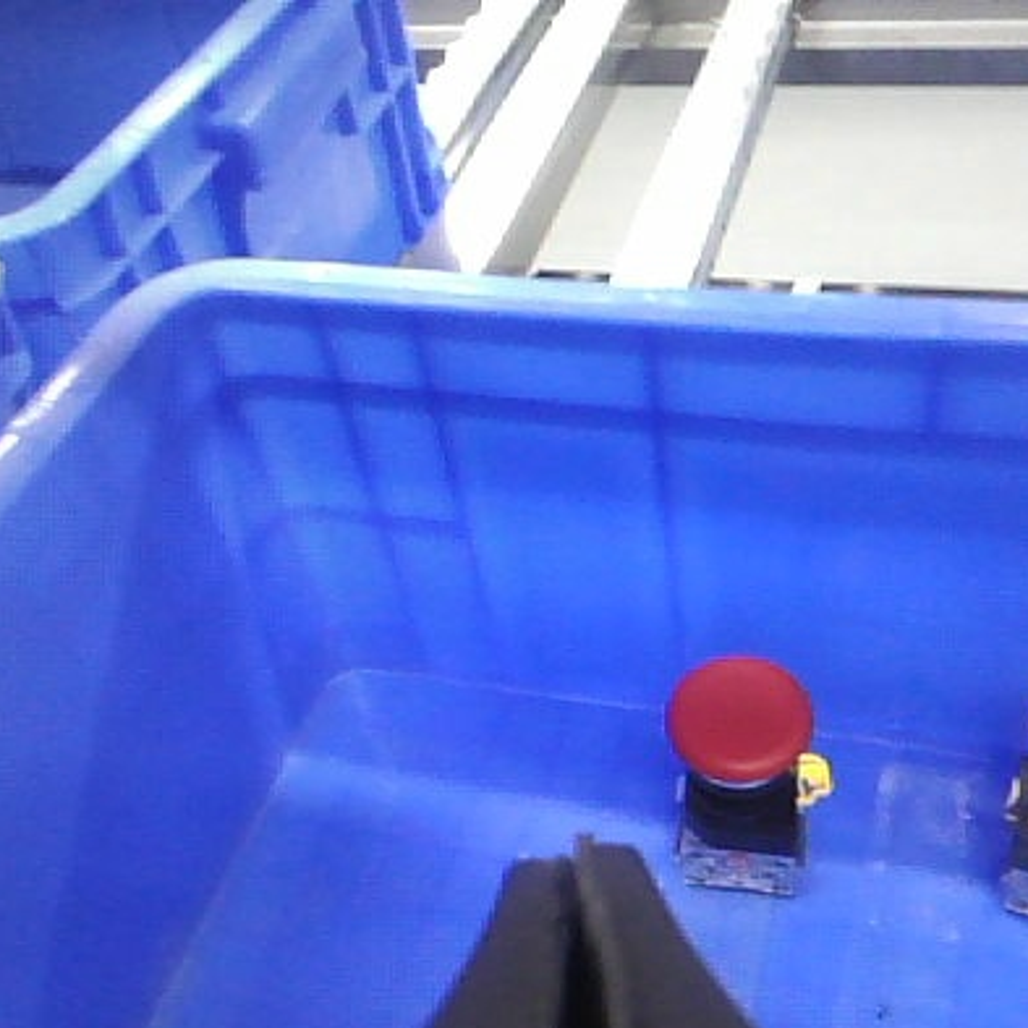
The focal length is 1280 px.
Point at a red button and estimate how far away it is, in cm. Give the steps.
Location: (736, 718)
Edges: (668, 720), (812, 720)
Size in pixels = 812 - 668 = 144 px
True size ~ 3.6 cm
Depth = focal length * true size / size in pixels = 1280 * 3.6 / 144 = 32.0 cm
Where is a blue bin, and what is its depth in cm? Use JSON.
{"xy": [307, 621], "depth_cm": 41.1}
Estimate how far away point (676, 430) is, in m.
0.322
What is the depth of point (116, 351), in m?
0.319
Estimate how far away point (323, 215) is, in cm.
51.8
